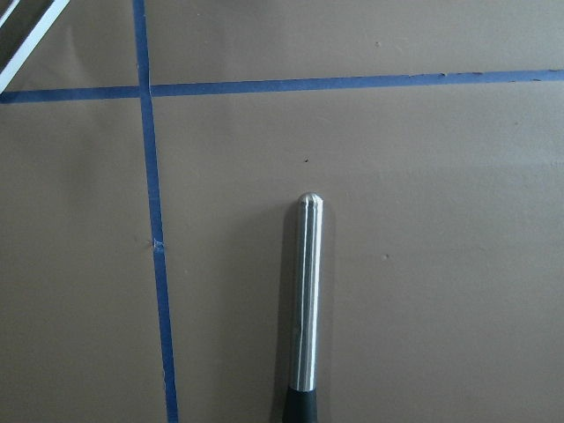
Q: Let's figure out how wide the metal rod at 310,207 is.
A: 21 millimeters
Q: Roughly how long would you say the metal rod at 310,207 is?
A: 178 millimeters
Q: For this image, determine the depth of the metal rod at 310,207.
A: 366 millimeters
